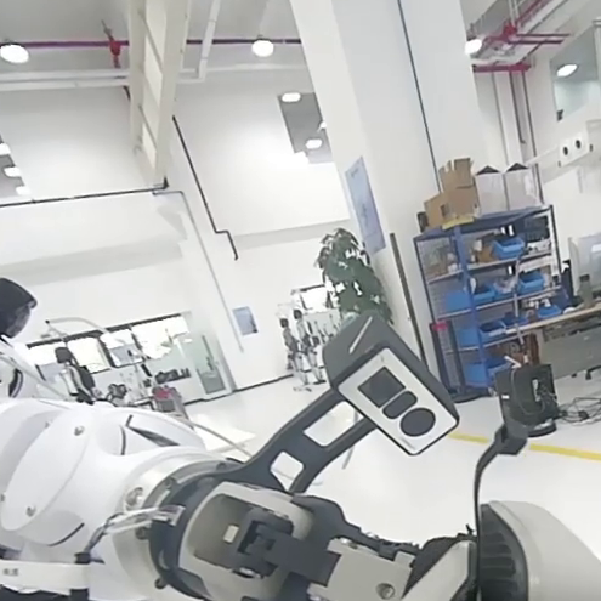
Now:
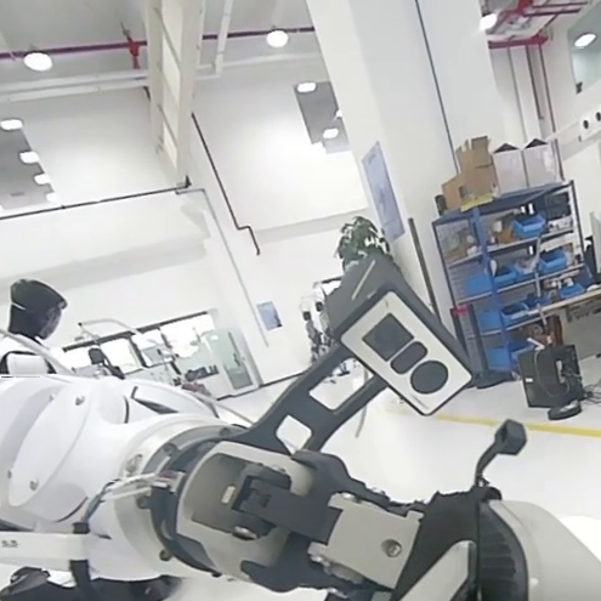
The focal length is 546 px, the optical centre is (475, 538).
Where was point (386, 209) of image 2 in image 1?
[368, 223]
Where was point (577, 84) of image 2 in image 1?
[558, 111]
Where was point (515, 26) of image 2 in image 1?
[499, 52]
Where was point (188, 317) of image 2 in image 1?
[161, 319]
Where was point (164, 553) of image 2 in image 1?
[159, 581]
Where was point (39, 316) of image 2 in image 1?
[7, 314]
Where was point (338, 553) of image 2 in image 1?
[335, 593]
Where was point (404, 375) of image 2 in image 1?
[395, 420]
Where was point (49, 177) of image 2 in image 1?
[20, 171]
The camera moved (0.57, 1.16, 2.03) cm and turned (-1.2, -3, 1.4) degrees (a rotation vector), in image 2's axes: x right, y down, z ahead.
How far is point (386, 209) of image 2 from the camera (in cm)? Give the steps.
In image 1: (368, 223)
Lens distortion: small
Without the rotation = (368, 223) rotated by (1.2, 3, -1.4) degrees = (388, 213)
Parallax in y = 213 − 209 = 4 px, too small to triangulate
Depth by eye ≈ 486.9 cm
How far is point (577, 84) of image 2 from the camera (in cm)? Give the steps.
In image 1: (558, 111)
Lens distortion: small
Without the rotation = (558, 111) rotated by (1.2, 3, -1.4) degrees = (578, 86)
Parallax in y = 86 − 84 = 2 px, too small to triangulate
Depth by eye ≈ 605.9 cm
